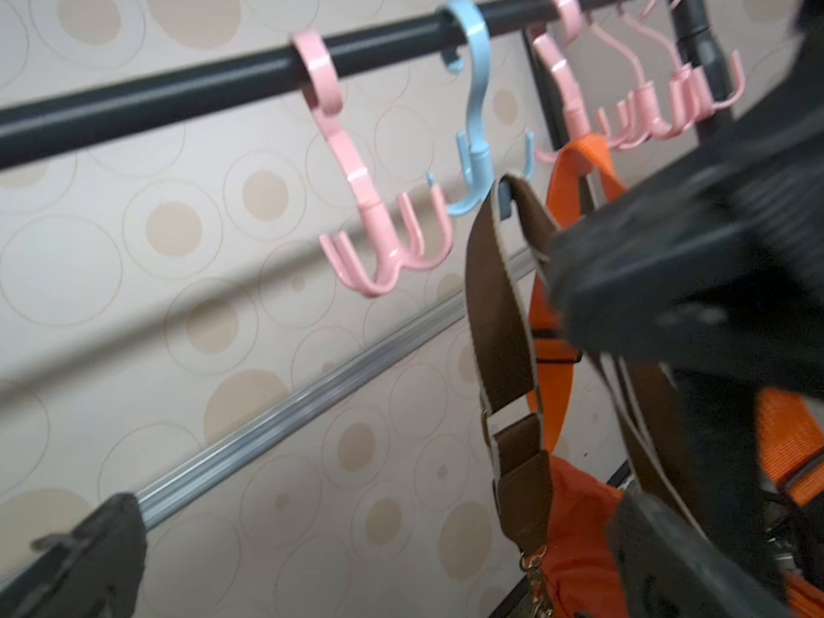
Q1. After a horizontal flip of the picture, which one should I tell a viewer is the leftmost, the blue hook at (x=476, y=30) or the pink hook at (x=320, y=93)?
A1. the blue hook

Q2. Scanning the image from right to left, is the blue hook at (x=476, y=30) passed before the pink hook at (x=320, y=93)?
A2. yes

